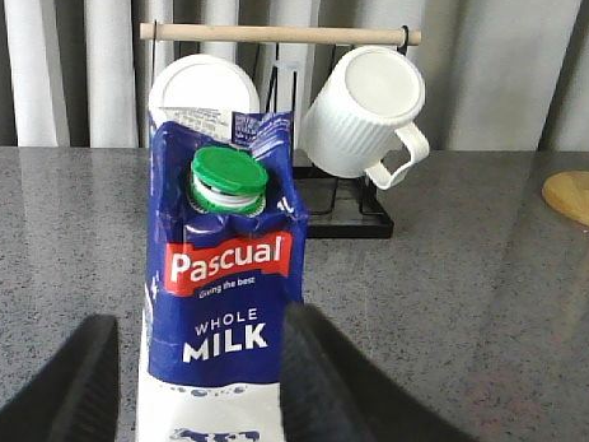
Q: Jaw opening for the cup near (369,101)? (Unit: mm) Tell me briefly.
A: The width of the cup near (369,101) is 97 mm.
